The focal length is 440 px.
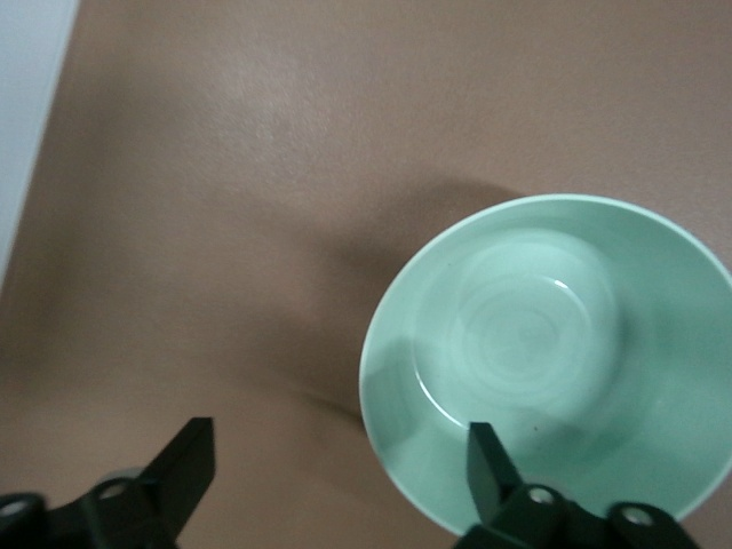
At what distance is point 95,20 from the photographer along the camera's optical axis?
0.572 ft

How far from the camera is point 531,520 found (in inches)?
3.79

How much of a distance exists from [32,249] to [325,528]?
0.181 meters

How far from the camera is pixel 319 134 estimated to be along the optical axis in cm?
17.4

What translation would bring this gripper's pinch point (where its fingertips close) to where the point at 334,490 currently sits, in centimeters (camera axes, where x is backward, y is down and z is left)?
(-3.4, 3.2, 0.5)

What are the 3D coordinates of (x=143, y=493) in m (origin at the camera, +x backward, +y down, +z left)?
(-0.106, 0.052, 0.055)

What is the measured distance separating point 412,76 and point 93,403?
0.654ft

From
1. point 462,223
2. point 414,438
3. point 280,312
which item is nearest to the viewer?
point 462,223

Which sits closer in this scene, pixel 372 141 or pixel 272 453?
pixel 372 141

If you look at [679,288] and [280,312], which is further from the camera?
[280,312]

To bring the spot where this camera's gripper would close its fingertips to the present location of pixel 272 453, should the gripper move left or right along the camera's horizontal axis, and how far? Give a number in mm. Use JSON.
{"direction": "left", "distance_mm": 33}

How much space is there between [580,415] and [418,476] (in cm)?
7.5

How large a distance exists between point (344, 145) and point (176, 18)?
0.270 feet

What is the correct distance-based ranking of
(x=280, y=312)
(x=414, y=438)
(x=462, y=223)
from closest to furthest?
(x=462, y=223) < (x=414, y=438) < (x=280, y=312)

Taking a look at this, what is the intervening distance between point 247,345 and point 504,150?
0.132 meters

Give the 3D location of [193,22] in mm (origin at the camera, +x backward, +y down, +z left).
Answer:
(-171, -100, 68)

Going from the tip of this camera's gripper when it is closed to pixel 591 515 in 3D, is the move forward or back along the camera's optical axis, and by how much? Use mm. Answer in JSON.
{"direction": "back", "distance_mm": 59}

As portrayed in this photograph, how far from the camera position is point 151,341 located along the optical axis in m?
0.195

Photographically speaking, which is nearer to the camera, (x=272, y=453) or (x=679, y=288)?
(x=679, y=288)

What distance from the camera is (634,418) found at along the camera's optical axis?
0.167 m

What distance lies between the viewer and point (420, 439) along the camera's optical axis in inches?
6.51

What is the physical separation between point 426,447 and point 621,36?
0.166 meters

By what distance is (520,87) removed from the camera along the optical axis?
16.4 centimetres

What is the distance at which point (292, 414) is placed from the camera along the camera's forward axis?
194mm

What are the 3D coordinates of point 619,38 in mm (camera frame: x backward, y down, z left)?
(-159, -87, -90)

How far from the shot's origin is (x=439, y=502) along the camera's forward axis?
5.87 inches

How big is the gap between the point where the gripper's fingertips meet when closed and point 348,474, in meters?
0.040
